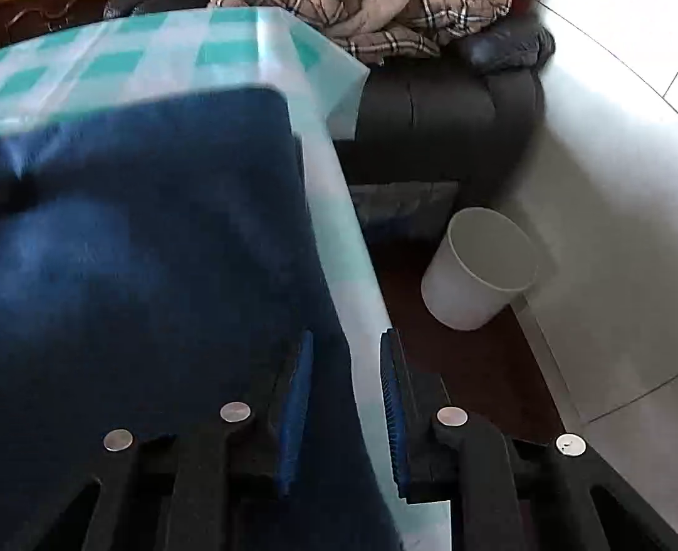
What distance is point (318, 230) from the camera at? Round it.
About 20 cm.

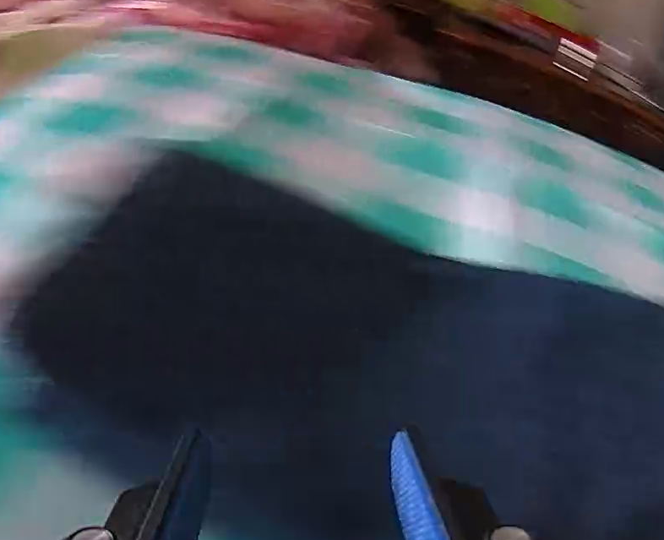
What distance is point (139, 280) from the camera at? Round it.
About 22 cm.

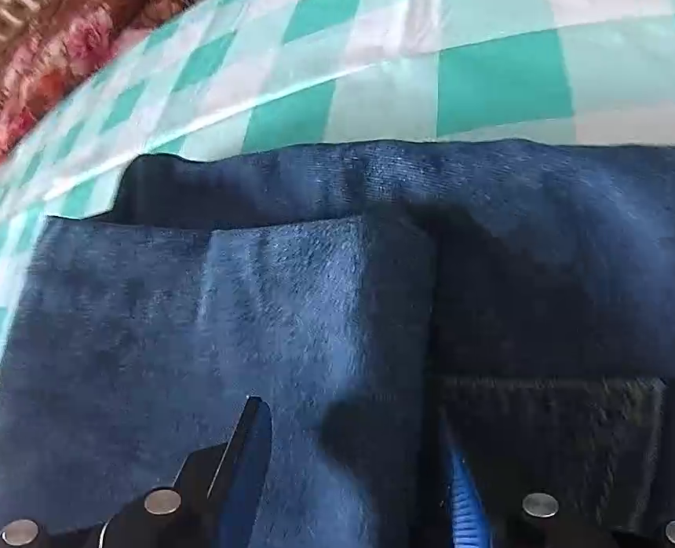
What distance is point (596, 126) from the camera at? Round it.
About 15 cm.

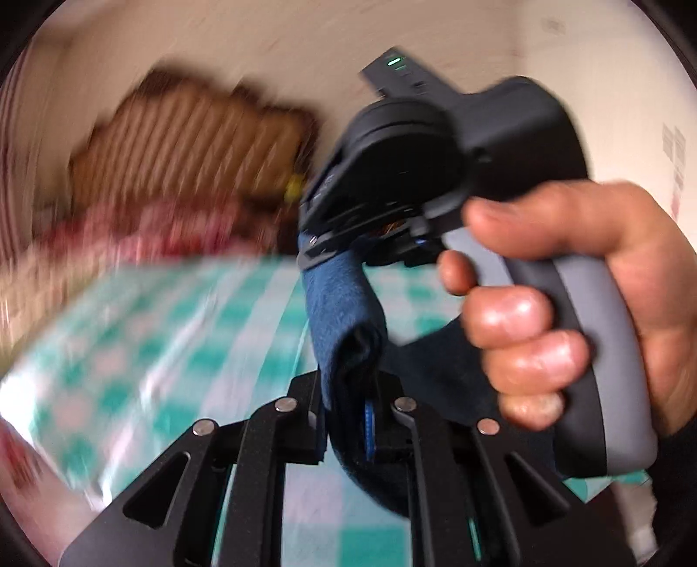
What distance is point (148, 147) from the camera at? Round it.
About 121 cm.

